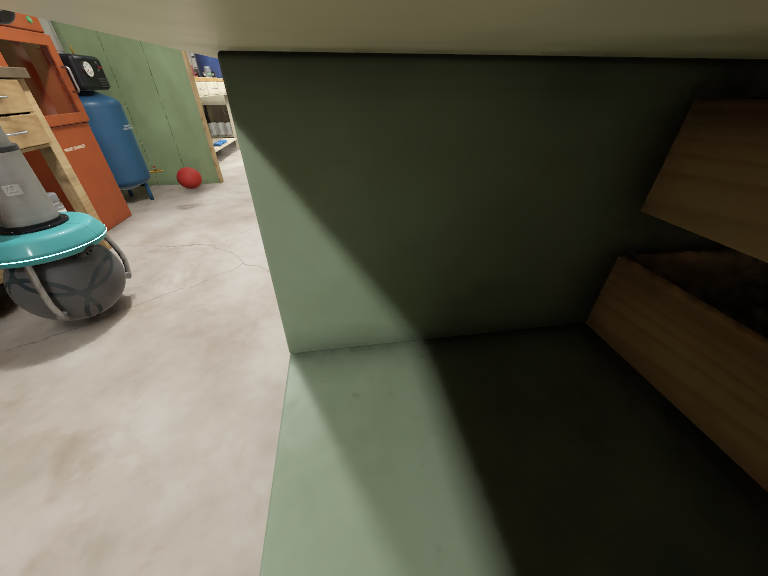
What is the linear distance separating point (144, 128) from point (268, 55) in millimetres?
3462

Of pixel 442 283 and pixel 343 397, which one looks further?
pixel 442 283

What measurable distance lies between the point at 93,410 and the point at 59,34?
3081mm

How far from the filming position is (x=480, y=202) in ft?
0.861

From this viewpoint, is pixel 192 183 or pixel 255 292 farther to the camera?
pixel 192 183

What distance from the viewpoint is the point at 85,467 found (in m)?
0.782

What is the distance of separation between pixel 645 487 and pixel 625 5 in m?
0.290

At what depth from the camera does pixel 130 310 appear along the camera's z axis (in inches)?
52.07

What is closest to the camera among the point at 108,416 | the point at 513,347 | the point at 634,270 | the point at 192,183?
the point at 634,270

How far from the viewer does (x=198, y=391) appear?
3.201 ft

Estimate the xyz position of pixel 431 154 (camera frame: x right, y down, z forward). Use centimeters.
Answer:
(3.7, -10.3, 23.4)

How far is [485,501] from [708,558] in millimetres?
133

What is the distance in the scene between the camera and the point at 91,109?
6.788ft

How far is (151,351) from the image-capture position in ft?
3.677

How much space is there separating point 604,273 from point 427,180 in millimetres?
234

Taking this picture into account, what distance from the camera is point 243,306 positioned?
134.8 centimetres

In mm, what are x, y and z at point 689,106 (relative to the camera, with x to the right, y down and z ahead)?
(246, -146, 244)

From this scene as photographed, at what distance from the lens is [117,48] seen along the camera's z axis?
2369 mm

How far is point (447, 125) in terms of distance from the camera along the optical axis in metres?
0.224

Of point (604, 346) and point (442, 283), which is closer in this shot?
point (442, 283)

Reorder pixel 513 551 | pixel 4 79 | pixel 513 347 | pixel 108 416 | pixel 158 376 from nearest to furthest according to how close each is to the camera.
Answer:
pixel 513 551
pixel 513 347
pixel 108 416
pixel 158 376
pixel 4 79

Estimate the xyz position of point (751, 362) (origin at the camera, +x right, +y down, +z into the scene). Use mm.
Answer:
(246, 50, 202)

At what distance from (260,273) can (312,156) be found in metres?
1.484
